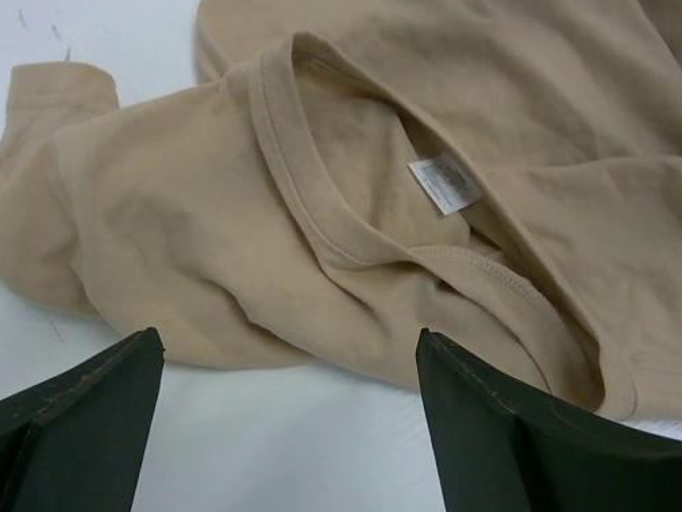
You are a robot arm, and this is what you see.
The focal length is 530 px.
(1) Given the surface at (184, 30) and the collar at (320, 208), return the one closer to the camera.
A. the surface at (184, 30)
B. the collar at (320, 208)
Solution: B
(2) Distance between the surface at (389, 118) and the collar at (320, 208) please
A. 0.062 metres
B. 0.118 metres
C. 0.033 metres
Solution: A
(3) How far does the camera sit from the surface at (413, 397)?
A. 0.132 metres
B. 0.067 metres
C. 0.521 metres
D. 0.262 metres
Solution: D
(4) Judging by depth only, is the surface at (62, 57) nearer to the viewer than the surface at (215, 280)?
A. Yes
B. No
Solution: B
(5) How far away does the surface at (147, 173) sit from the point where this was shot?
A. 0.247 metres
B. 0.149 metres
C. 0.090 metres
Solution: A
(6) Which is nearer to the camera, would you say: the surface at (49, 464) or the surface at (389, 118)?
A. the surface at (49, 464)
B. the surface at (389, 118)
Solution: A
